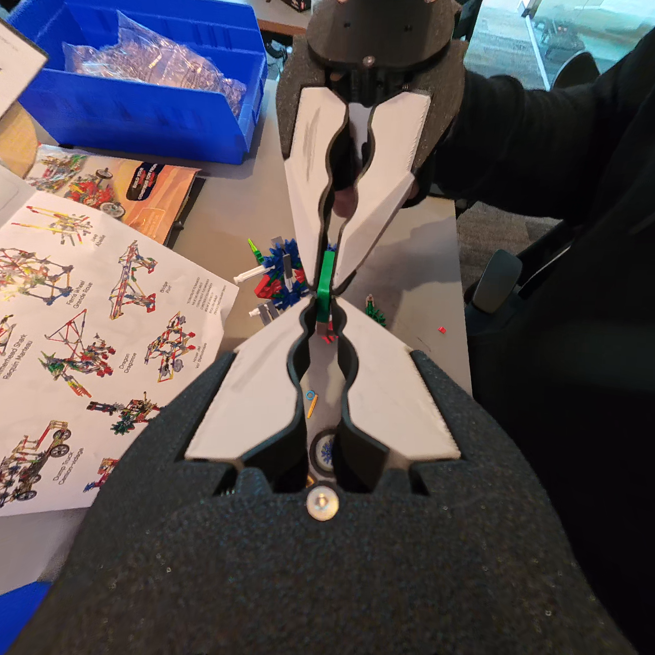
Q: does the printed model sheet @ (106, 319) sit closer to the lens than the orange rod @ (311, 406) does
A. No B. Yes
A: B.
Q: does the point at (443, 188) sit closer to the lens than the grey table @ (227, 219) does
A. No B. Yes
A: B.
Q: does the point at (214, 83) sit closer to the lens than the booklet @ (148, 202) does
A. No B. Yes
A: A.
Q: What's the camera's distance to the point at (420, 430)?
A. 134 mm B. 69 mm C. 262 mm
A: B.
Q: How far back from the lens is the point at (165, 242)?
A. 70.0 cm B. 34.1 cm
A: B.
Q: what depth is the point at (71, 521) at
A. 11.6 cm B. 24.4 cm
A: B.
